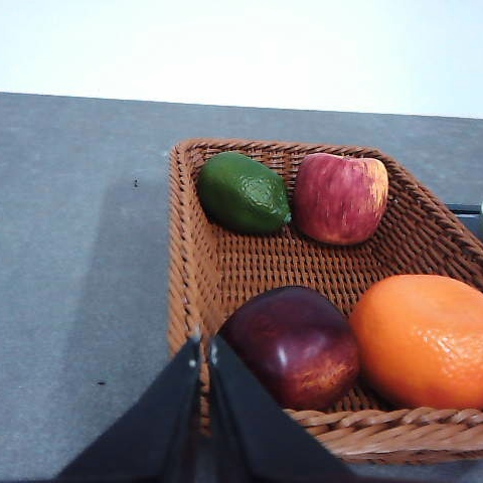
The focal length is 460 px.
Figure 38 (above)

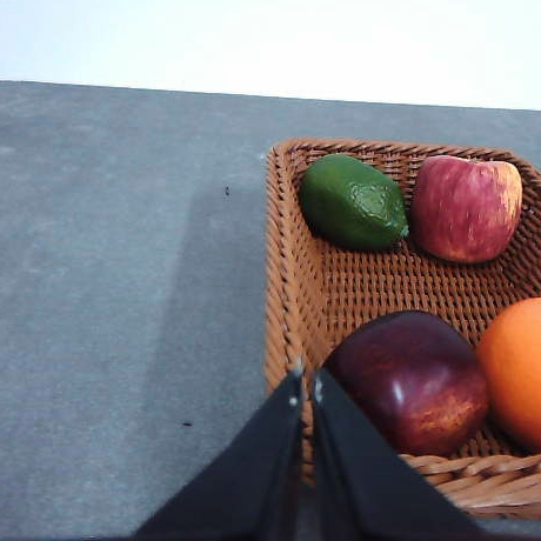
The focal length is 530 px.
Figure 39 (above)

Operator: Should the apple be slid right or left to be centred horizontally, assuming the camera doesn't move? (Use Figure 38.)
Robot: left
